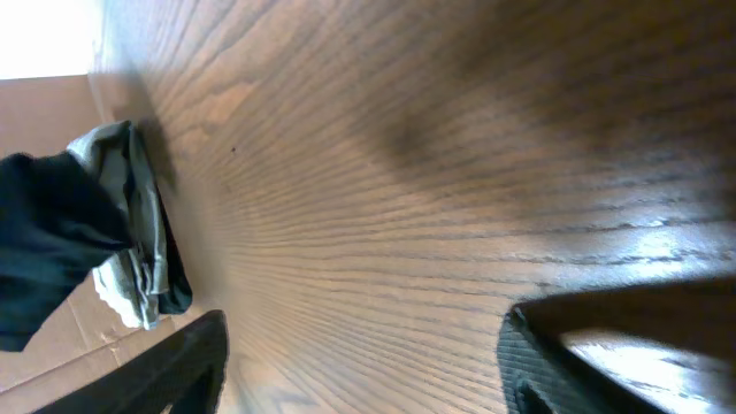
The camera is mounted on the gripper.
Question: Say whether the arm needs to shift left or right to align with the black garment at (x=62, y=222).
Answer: left

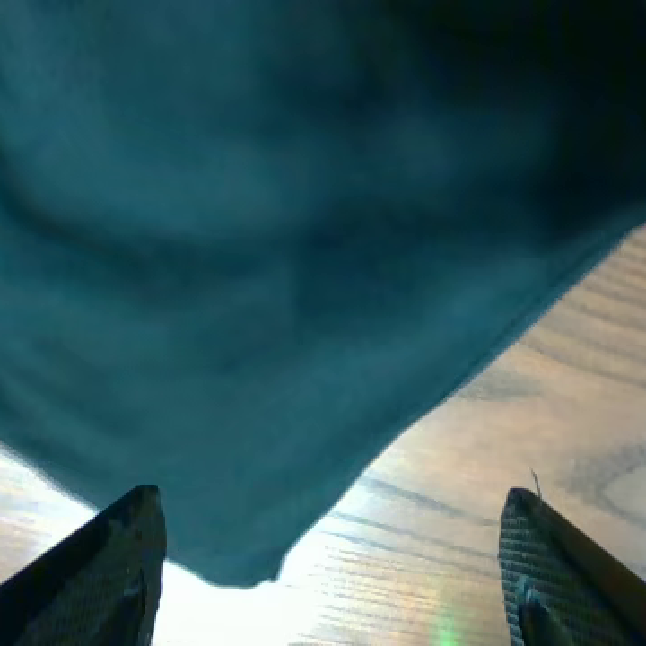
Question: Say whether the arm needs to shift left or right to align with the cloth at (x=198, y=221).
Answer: left

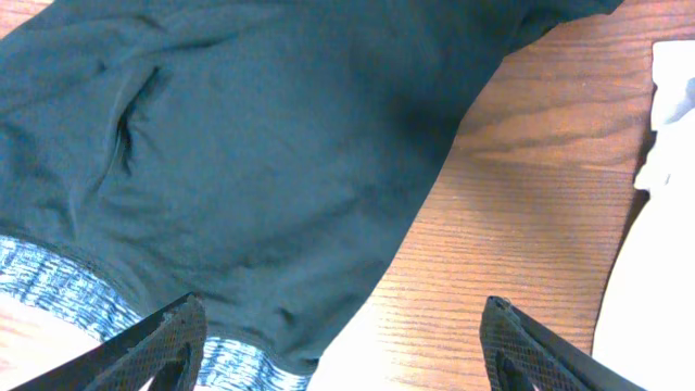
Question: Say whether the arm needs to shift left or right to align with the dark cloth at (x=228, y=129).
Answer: left

